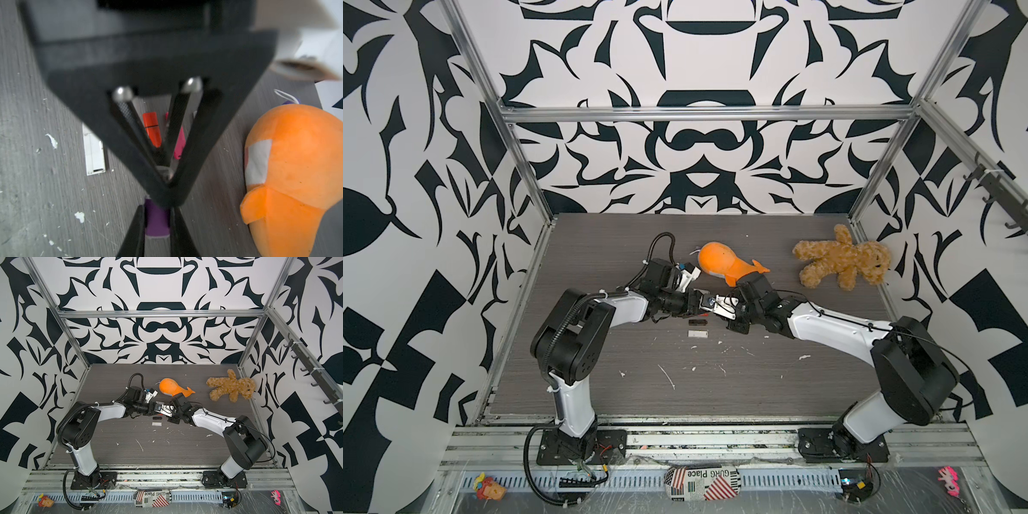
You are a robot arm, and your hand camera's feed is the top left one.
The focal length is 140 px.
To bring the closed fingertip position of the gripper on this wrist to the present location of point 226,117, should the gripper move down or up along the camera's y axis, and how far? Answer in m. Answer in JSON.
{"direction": "up", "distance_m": 0.055}

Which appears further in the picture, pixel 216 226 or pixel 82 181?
pixel 216 226

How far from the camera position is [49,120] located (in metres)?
0.14

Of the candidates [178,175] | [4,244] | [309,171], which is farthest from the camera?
[309,171]

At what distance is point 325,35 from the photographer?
68mm

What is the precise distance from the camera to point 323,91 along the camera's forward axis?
0.38 meters

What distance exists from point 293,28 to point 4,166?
225 mm

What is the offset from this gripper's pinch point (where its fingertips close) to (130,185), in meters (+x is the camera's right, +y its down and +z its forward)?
(-0.039, 0.008, 0.064)

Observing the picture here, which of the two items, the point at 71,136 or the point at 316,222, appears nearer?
the point at 71,136

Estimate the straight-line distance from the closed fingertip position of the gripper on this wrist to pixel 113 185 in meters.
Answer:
0.08

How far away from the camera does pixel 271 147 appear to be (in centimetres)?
17.1

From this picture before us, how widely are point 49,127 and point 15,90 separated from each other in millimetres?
47

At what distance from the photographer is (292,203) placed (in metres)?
0.17

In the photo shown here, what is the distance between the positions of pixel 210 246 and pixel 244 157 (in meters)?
0.13

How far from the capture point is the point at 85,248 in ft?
0.43

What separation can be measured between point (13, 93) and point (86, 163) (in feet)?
0.32

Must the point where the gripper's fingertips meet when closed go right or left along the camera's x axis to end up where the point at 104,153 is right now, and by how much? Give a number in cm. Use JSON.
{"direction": "left", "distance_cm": 6.7}

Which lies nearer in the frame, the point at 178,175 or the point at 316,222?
the point at 178,175

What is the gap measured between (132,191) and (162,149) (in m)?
0.08

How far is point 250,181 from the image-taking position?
0.662 feet

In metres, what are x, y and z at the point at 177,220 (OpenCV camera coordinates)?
(0.003, 0.047, 0.078)

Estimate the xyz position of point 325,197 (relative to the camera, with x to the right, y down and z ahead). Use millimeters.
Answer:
(156, 65, 162)

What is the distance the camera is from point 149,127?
6.77 inches

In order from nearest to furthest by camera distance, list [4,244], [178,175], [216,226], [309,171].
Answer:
[178,175]
[4,244]
[309,171]
[216,226]

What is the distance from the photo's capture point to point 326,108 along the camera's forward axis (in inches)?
14.81

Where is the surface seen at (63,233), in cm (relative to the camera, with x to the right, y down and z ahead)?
(-10.2, 9.2, 12.6)
